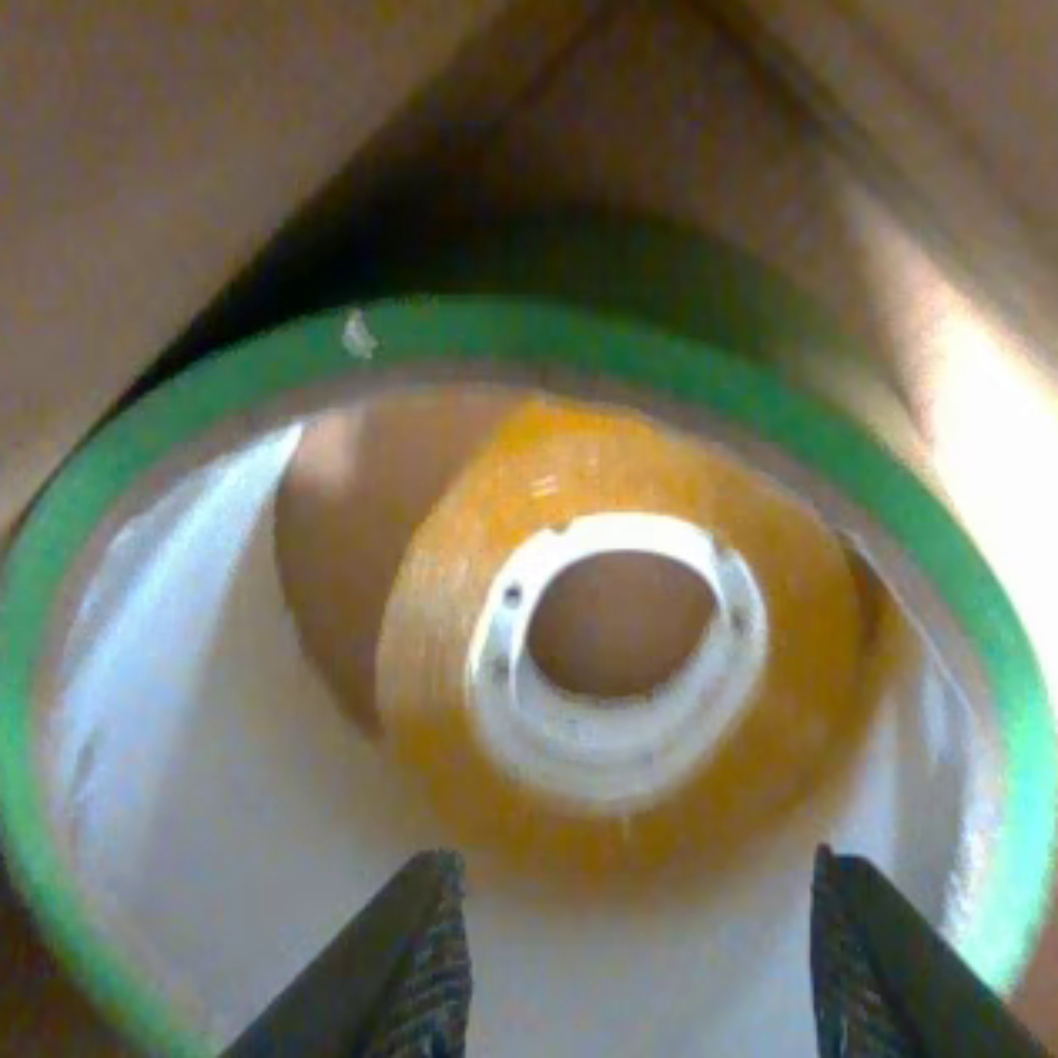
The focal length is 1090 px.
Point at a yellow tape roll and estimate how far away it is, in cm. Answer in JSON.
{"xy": [567, 463], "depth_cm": 13.0}
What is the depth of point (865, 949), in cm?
7.4
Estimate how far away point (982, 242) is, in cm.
12.0
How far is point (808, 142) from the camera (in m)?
0.12
